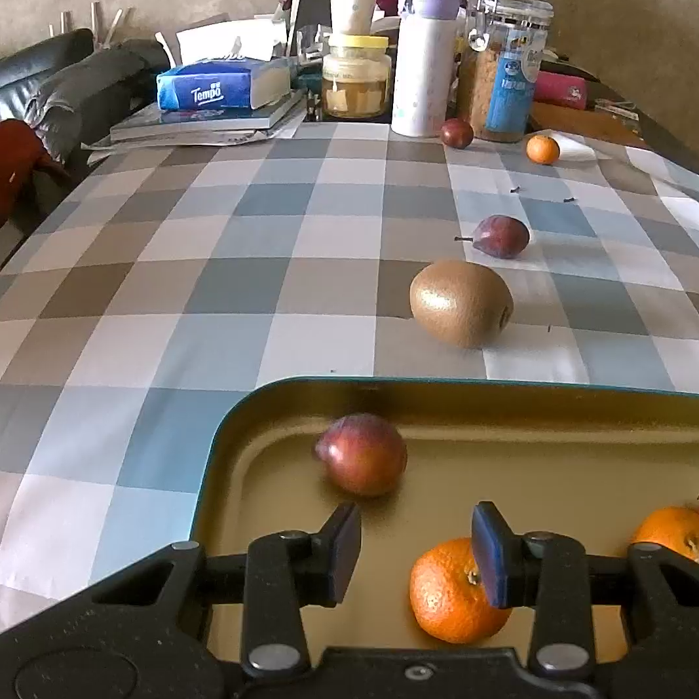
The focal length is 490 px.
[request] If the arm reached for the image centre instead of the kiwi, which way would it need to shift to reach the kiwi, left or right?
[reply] right
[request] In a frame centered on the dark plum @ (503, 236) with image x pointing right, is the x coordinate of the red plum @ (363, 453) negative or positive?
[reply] negative
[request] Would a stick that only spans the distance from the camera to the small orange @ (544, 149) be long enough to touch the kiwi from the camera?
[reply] yes
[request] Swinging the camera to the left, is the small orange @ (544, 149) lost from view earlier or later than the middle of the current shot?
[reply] earlier
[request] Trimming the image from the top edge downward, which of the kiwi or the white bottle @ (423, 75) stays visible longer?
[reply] the kiwi
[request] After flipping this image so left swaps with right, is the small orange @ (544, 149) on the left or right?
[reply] left
